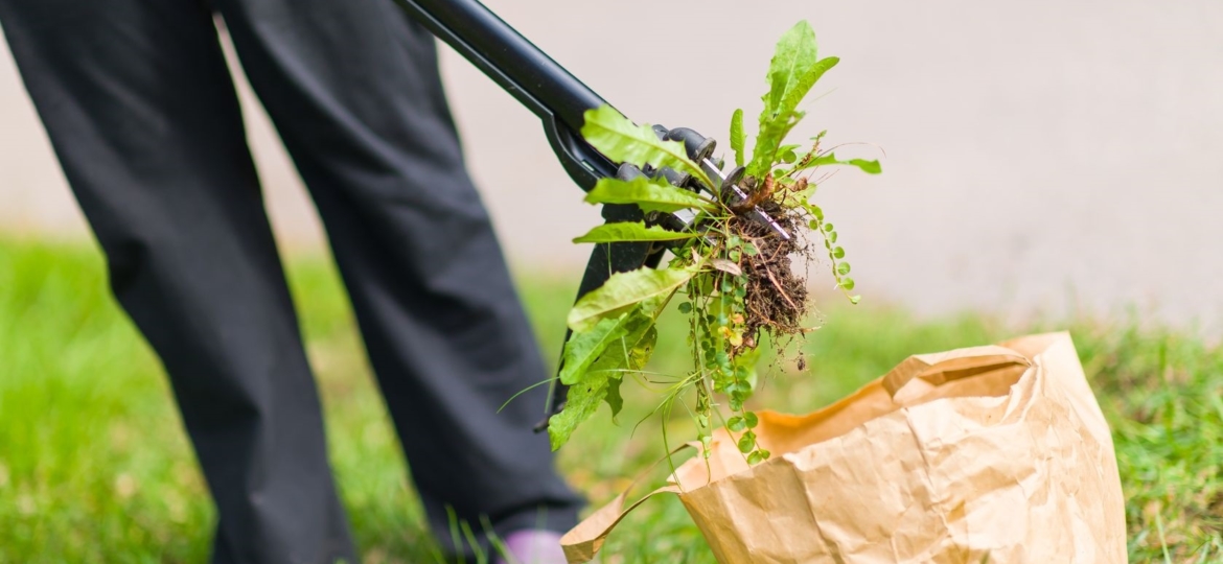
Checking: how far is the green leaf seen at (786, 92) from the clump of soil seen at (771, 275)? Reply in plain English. It comes to 12 centimetres.
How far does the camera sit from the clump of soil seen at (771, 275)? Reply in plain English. It's roughly 77 centimetres from the lens.
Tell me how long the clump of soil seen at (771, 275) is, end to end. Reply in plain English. It comes to about 9 centimetres.
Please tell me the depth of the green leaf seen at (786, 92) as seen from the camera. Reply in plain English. Depth: 77 centimetres.
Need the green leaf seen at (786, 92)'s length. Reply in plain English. 11 centimetres, roughly.
